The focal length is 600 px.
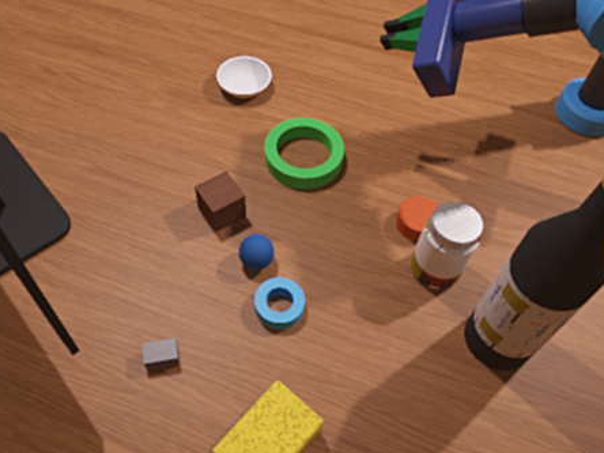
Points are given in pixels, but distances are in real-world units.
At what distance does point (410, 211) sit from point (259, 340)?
248 mm

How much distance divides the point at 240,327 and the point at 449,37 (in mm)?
387

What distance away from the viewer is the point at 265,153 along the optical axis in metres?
0.797

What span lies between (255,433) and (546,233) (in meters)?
0.324

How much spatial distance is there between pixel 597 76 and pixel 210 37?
568mm

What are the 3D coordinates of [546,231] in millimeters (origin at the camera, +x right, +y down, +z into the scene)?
(207, 5, 523)

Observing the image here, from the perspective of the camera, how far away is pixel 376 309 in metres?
0.707

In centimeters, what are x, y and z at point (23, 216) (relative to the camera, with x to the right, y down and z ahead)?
(-34.8, -1.2, 73.6)

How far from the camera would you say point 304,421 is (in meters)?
0.593

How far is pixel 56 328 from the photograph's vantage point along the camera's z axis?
498 millimetres

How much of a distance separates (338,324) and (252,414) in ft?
0.501

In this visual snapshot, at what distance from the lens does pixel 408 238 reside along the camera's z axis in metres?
0.762

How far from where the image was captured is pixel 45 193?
0.757 m

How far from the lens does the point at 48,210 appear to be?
2.439 feet

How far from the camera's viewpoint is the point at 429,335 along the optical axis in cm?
69.3

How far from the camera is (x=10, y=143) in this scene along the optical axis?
79.9 cm

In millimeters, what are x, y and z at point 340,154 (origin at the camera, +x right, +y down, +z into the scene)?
(51, -96, 803)

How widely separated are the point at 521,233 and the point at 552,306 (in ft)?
0.814
